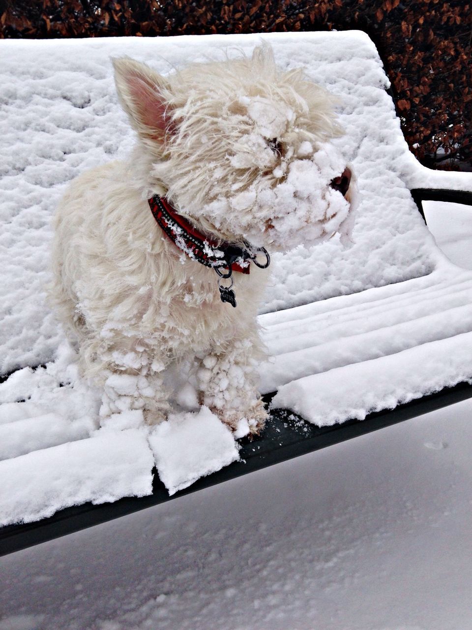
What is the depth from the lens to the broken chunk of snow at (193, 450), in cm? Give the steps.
Opposite edges: (157, 471), (231, 432)
Physical size parallel to the image plane: about 8.2 cm
Size in pixels = sqrt((231 - 157)^2 + (471 - 432)^2) = 84 px
Focal length: about 530 px
Distance from the camera = focal length * physical size / size in pixels = 530 * 8.2 / 84 = 51.7 cm
